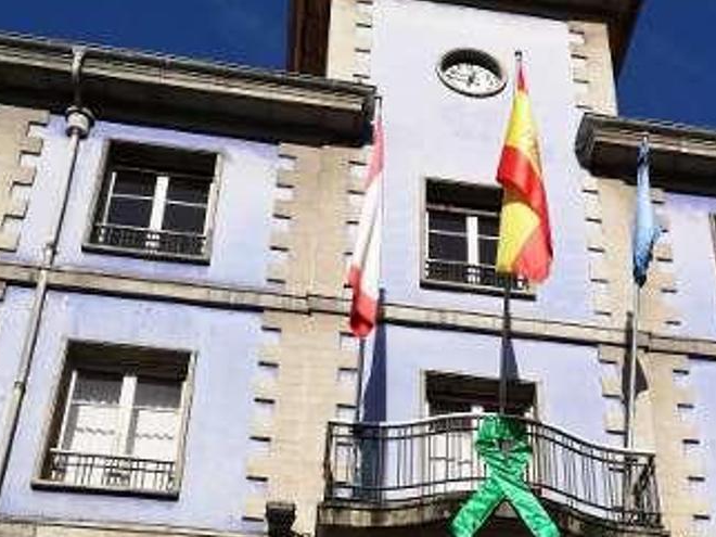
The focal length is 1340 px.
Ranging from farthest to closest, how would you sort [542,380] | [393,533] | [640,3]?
[640,3] > [542,380] > [393,533]

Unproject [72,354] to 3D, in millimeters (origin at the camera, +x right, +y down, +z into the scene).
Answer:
(-3101, 930, 14601)

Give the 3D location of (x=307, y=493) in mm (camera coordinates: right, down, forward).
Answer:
(-510, 2270, 13590)

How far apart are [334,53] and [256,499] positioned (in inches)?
285

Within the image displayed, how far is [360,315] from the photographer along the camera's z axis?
14.2 m

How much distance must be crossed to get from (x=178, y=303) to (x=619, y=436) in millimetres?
5104

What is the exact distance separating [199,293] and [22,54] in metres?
4.19

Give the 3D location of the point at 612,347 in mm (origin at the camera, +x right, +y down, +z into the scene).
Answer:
(2935, 913, 15479)

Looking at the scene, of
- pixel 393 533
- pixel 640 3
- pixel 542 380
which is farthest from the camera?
pixel 640 3

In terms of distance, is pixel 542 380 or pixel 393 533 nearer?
pixel 393 533

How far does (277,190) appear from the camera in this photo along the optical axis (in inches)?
649

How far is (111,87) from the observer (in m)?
17.0

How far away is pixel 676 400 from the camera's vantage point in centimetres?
1516

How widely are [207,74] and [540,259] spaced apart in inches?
206

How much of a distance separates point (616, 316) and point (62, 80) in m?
7.45

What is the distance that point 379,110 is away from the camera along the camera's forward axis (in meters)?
17.6

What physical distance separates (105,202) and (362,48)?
14.7 ft

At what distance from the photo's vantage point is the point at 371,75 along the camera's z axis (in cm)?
1825

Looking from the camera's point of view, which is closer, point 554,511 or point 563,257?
point 554,511

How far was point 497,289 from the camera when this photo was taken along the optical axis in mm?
15856

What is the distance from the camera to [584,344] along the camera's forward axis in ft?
50.8

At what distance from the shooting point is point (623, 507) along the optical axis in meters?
13.8
